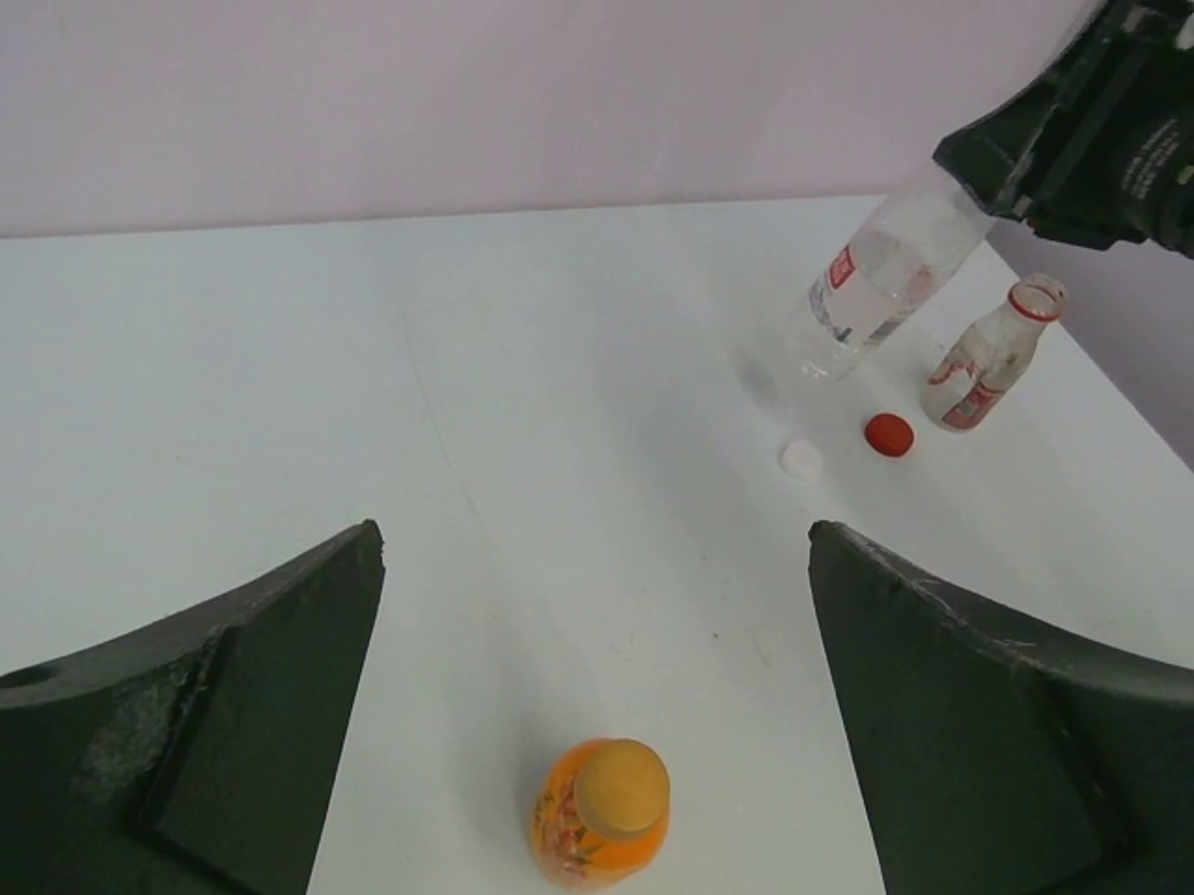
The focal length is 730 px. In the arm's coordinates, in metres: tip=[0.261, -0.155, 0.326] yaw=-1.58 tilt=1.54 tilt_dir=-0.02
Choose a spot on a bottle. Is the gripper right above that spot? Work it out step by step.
Bottle: at (599, 825)
Going straight down, the gripper lands at: (493, 836)
Gap right in the picture ≈ 0.038 m
Gap up in the picture ≈ -0.015 m
Picture right, in the arm's axes = (cos(yaw), sin(yaw)) = (cos(-1.58), sin(-1.58)) = (-0.009, -1.000)
Picture up, in the arm's axes = (-sin(yaw), cos(yaw)) = (1.000, -0.009)
Move = gap right * picture right + gap up * picture up = 0.038 * (-0.009, -1.000) + (-0.015) * (1.000, -0.009) = (-0.015, -0.038) m
Target = tip + move = (0.261, -0.155) + (-0.015, -0.038) = (0.246, -0.193) m
Length of the move = sqrt((-0.015)^2 + (-0.038)^2) = 0.041 m
Lined up (within 0.02 m)? 0.041 >= 0.02, so no
